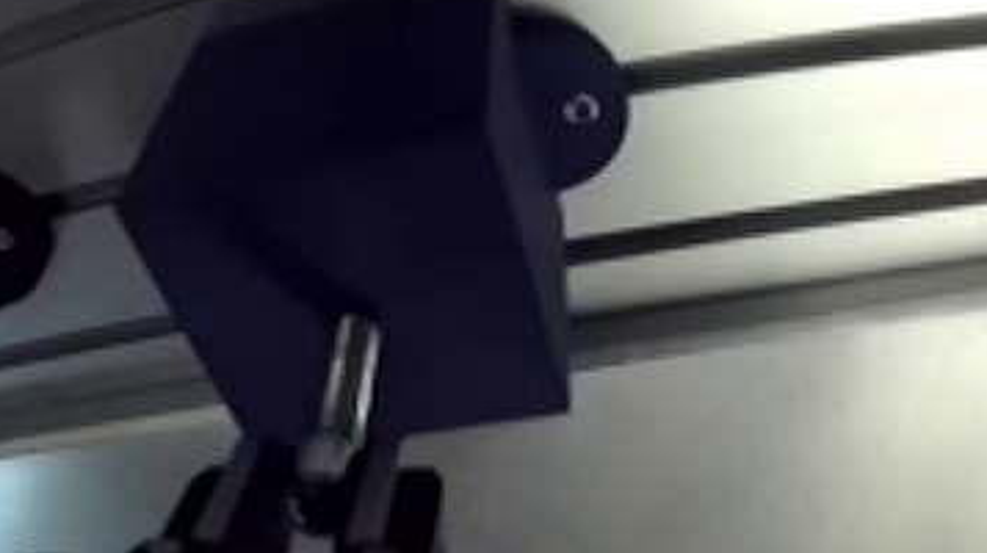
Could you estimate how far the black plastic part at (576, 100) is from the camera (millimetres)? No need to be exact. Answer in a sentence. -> Seen from the camera, the black plastic part at (576, 100) lies at a depth of 238 mm.
